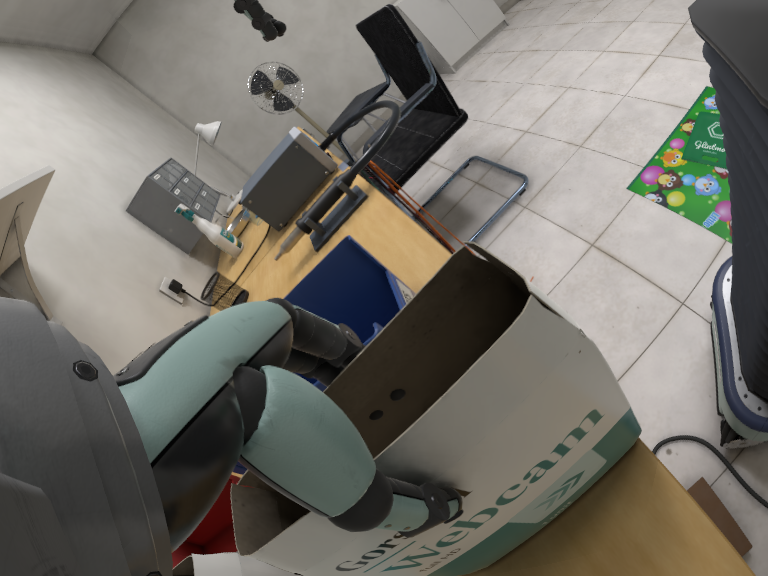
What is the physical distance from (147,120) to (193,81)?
31.74 inches

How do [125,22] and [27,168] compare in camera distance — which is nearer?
[27,168]

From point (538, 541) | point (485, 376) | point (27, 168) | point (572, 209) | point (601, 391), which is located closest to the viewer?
point (485, 376)

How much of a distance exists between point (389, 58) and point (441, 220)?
82.7cm

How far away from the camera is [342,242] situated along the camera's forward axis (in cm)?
37.3

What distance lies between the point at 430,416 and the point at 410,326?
0.151 ft

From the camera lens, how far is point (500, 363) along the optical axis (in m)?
0.100

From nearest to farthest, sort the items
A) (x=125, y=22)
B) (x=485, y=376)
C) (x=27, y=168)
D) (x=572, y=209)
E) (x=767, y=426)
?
(x=485, y=376), (x=767, y=426), (x=27, y=168), (x=572, y=209), (x=125, y=22)

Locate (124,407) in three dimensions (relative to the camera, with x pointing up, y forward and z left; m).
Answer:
(-0.017, 0.043, 0.038)

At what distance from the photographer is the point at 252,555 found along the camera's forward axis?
112mm

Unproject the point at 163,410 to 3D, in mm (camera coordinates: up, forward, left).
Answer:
(-20, 52, 37)

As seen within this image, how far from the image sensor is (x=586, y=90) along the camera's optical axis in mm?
1558

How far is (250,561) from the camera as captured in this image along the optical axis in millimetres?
164

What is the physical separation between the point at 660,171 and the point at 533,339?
4.660ft

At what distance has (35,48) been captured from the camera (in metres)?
1.236

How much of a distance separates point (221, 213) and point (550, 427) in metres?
2.054

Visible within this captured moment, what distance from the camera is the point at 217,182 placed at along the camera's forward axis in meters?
2.261

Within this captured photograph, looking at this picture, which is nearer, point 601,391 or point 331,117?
point 601,391

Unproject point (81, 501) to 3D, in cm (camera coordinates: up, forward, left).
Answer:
(-2.2, 2.5, 3.2)

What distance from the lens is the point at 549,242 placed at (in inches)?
50.69

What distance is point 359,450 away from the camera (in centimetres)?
8.1

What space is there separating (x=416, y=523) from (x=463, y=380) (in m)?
0.044

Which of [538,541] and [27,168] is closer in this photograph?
[538,541]
